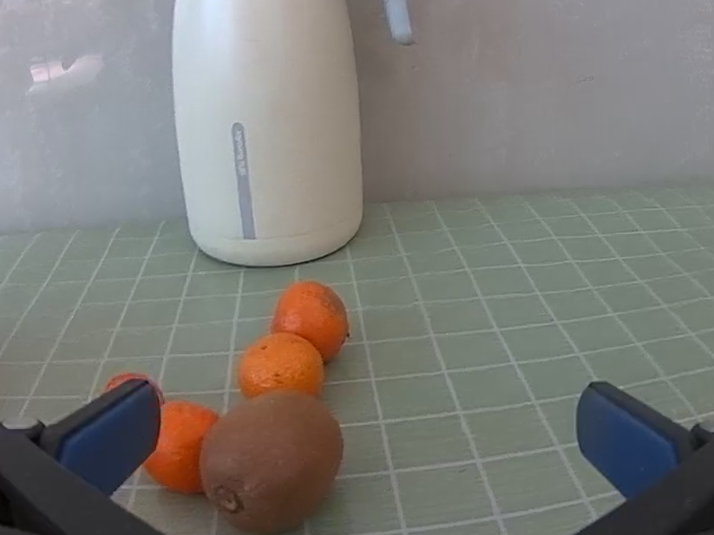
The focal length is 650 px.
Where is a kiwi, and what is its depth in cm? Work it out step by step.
Pixel: (271, 457)
Endpoints: (226, 413), (319, 506)
Apparent size = √((319 - 226)² + (506 - 413)²) = 132 px
True size ≈ 4.7 cm
Depth = focal length · true size / apparent size = 650 · 4.7 / 132 = 23.1 cm
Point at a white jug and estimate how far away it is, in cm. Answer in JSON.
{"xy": [266, 113], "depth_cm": 39.4}
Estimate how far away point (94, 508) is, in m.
0.07
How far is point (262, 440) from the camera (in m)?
0.21
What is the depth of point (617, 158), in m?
0.56
